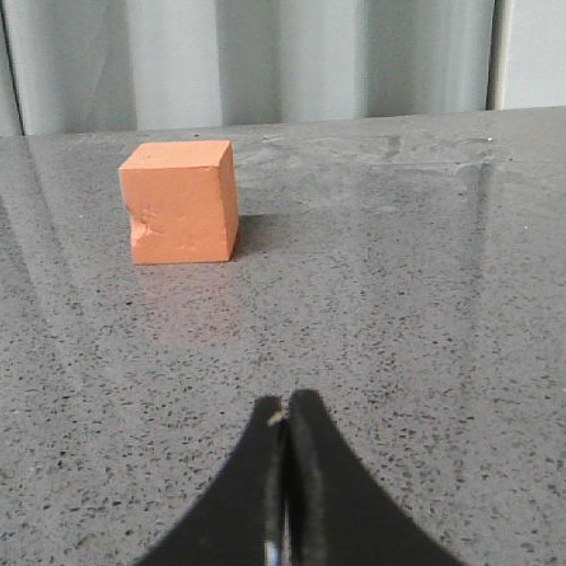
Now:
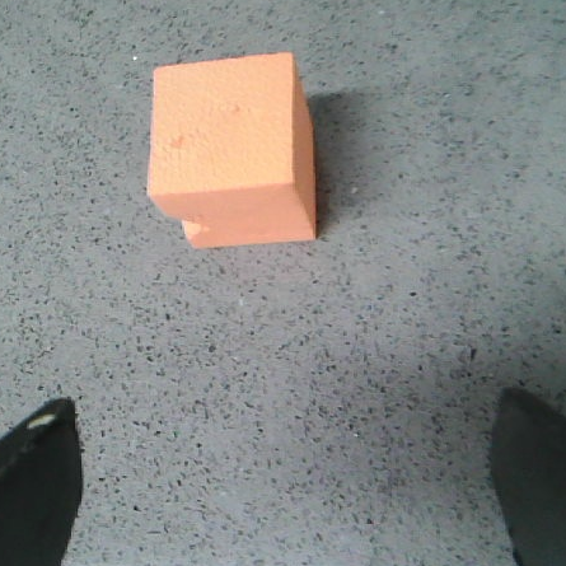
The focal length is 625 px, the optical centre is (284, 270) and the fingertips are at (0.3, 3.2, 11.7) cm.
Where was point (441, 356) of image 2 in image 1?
[314, 304]
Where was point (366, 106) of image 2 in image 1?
[278, 219]
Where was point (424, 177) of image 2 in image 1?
[312, 240]
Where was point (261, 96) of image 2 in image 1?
[206, 148]
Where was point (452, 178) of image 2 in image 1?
[331, 241]
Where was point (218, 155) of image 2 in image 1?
[171, 160]
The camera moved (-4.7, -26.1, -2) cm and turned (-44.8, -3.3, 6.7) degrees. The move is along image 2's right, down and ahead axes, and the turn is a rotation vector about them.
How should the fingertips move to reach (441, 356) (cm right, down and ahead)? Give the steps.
Same point in image 1: (314, 304)
Lens distortion: small
Corrected for the turn = (314, 304) rotated by (44.8, 3.3, -6.7) degrees = (337, -296)
Shift in y = -296 - 356 = -652 px
Pixels from centre = -296 - 270 = -566 px
Depth = (focal length · move down - pixels from centre · move ahead) / shift = (625 · (-26.1) - (-566) · (-2)) / (-652) = (-16312.5 - 1132) / (-652) = -17444.5 / (-652) = 26.8 cm
Right of the camera = (x - centre x) · depth / focal length = (441 - 284) · 26.8 / 625 = 6.7 cm
Down from the camera = (y - centre y) · depth / focal length = (356 - 270) · 26.8 / 625 = 3.7 cm
Offset = (right, down, depth) - fingertips = (6.7, 3.7, 26.8) - (0.3, 3.2, 11.7) = (6.4, 0.5, 15.1) cm
Would the fingertips close on that exact spot? no
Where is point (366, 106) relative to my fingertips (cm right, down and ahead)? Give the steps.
Same point in image 1: (278, 219)
Lens distortion: small
Corrected for the turn = (278, 219) rotated by (44.8, 3.3, -6.7) degrees = (273, -460)
Shift in y = -460 - 106 = -566 px
Pixels from centre = -460 - 270 = -730 px
Depth = (focal length · move down - pixels from centre · move ahead) / shift = (625 · (-26.1) - (-730) · (-2)) / (-566) = (-16312.5 - 1460) / (-566) = -17772.5 / (-566) = 31.4 cm
Right of the camera = (x - centre x) · depth / focal length = (366 - 284) · 31.4 / 625 = 4.1 cm
Down from the camera = (y - centre y) · depth / focal length = (106 - 270) · 31.4 / 625 = -8.2 cm
Offset = (right, down, depth) - fingertips = (4.1, -8.2, 31.4) - (0.3, 3.2, 11.7) = (3.8, -11.4, 19.7) cm
Would the fingertips close on that exact spot? no
